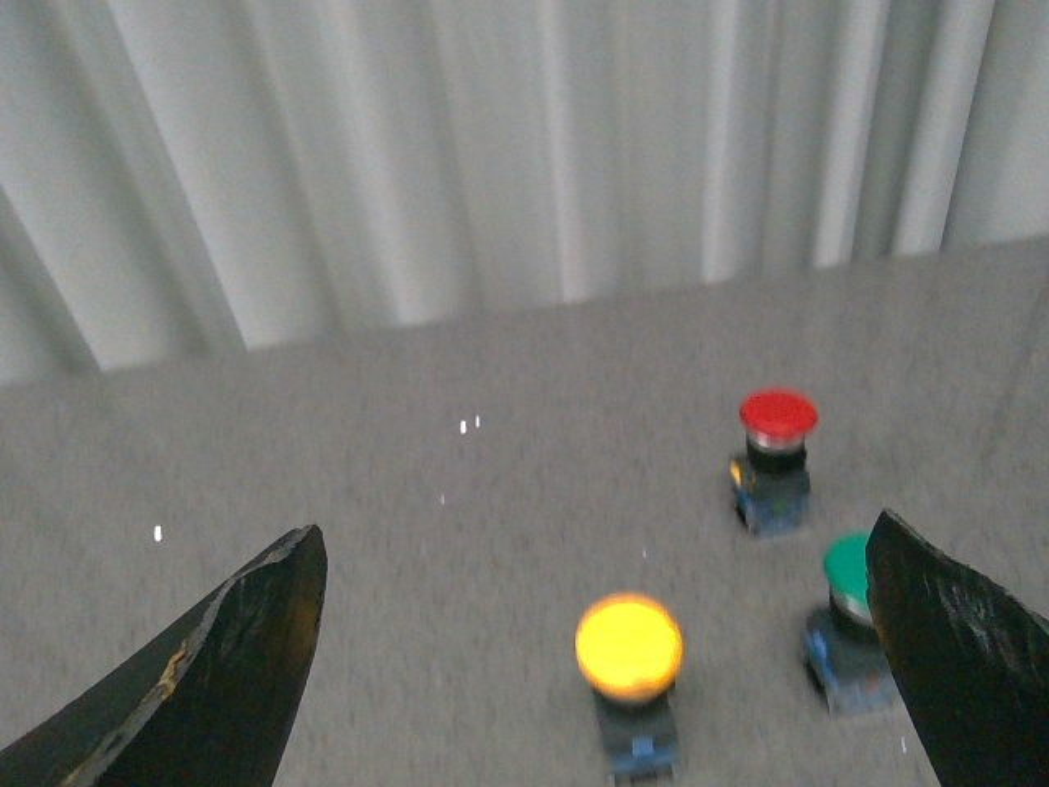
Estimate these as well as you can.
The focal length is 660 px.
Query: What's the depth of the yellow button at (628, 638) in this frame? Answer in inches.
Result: about 9.2 in
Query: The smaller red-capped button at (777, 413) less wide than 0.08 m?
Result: yep
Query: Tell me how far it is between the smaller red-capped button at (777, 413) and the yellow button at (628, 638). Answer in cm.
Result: about 15.1 cm
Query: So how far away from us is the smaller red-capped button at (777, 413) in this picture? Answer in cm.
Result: about 32.7 cm
